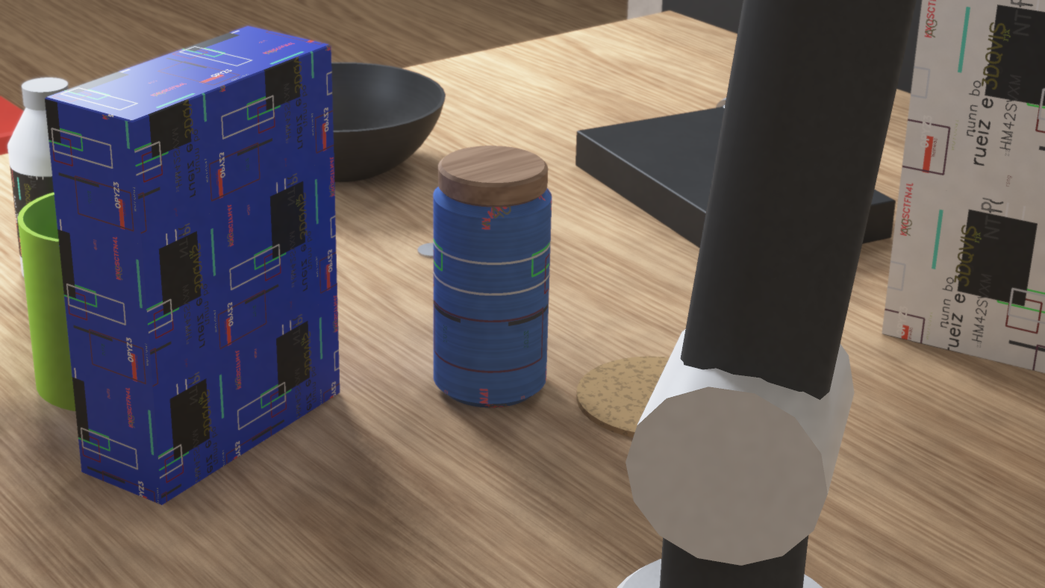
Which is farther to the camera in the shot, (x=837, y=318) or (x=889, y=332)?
(x=889, y=332)

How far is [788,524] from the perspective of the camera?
745 mm

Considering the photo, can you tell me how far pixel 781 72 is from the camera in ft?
2.235

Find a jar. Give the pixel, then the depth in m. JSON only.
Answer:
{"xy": [491, 275], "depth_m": 1.028}

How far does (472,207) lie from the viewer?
1.016m

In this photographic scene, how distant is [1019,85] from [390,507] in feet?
1.496

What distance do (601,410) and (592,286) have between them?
7.24 inches

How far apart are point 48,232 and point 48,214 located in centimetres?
1.1

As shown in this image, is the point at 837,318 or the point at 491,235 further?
the point at 491,235

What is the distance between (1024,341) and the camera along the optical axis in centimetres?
112.7

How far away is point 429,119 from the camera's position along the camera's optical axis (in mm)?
1376

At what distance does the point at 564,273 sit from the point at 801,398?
524 millimetres

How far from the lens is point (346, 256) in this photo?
4.169ft

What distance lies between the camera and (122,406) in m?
0.953

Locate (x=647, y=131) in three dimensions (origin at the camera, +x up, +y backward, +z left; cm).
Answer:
(13.1, -143.0, -10.1)

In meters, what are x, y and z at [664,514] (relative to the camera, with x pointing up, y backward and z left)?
(-0.095, -0.760, -0.061)

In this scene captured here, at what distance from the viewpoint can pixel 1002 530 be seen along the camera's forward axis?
0.961 m

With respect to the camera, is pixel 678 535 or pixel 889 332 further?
pixel 889 332
